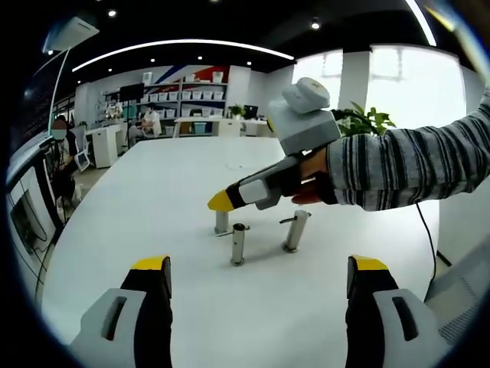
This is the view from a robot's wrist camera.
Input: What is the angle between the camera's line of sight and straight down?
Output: 65°.
